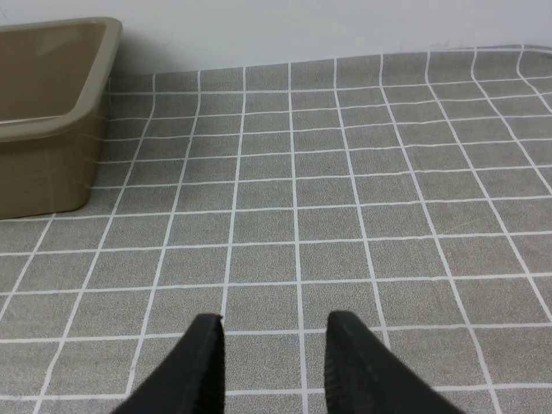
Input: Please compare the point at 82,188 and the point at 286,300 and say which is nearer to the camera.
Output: The point at 286,300.
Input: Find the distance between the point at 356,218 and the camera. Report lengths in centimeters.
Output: Around 40.0 cm.
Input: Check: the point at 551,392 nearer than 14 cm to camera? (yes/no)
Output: No.
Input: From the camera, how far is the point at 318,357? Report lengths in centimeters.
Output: Around 29.9 cm.
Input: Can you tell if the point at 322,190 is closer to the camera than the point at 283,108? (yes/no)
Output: Yes.
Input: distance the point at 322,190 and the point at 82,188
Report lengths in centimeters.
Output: Around 19.5 cm.
